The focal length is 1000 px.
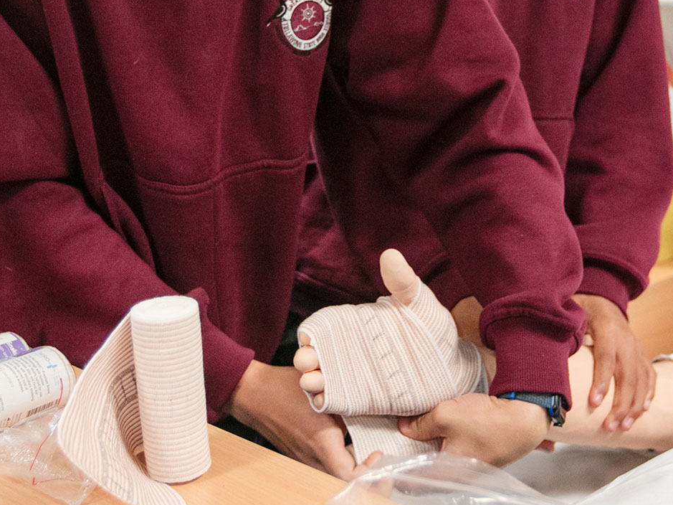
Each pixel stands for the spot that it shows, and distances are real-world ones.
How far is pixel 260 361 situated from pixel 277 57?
31cm

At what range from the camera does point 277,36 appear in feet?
3.02

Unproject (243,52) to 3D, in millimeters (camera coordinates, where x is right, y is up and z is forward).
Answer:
(-86, 187, 922)

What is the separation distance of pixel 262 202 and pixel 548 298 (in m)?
0.29

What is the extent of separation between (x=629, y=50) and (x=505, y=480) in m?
0.83

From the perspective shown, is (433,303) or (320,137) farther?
(320,137)

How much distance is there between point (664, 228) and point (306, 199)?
121 centimetres

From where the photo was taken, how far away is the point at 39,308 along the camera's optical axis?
0.82 meters

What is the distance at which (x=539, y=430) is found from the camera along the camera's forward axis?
886mm

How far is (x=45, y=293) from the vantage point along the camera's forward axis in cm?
81

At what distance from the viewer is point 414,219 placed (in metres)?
1.12

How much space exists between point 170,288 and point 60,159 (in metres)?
0.15

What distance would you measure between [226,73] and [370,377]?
0.30 meters

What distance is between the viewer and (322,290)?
1.18 metres

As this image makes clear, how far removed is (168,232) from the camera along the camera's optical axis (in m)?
0.92

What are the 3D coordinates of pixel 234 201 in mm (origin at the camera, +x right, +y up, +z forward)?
(-96, 49, 955)

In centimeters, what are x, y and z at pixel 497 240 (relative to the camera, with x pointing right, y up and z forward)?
(15, 1, 92)

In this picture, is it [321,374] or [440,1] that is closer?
[321,374]

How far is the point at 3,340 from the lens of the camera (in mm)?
766

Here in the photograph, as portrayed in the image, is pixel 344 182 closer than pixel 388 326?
No

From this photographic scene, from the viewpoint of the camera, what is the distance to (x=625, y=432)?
1.30 m

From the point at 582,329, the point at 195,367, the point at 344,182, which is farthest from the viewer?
the point at 344,182

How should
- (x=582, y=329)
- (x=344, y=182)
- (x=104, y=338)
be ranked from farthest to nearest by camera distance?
(x=344, y=182) > (x=582, y=329) > (x=104, y=338)
